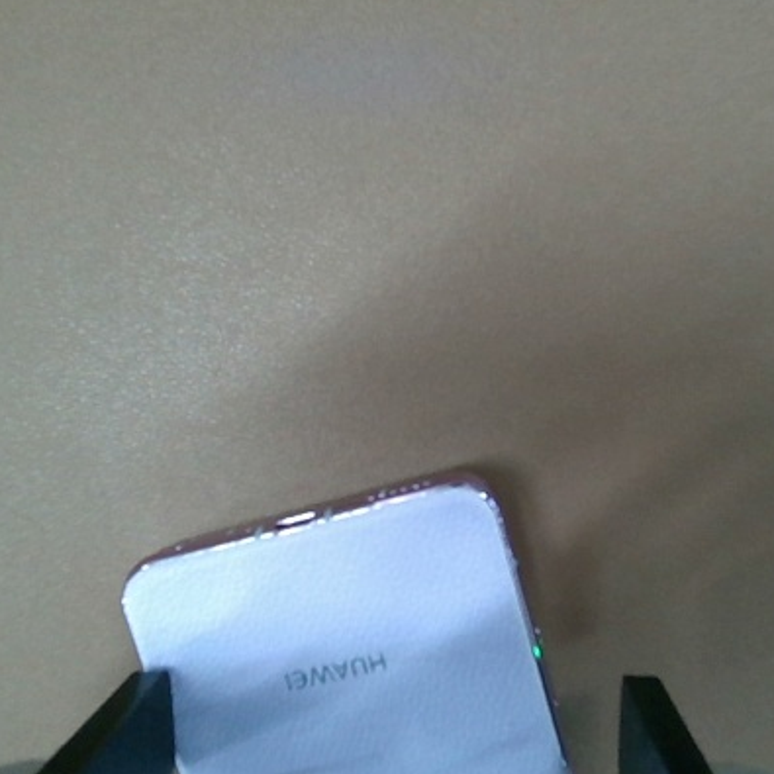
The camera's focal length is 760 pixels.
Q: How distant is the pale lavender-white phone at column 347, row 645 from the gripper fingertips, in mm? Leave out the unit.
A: 27
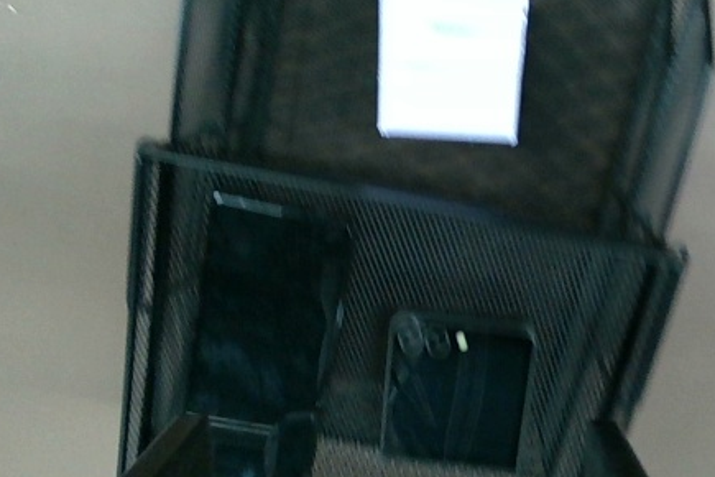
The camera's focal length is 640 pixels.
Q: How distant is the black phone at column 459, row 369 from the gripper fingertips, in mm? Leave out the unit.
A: 149
